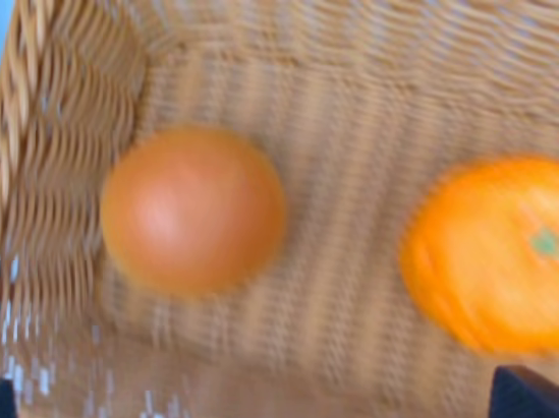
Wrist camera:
the orange located at (193, 209)_width = 69 mm
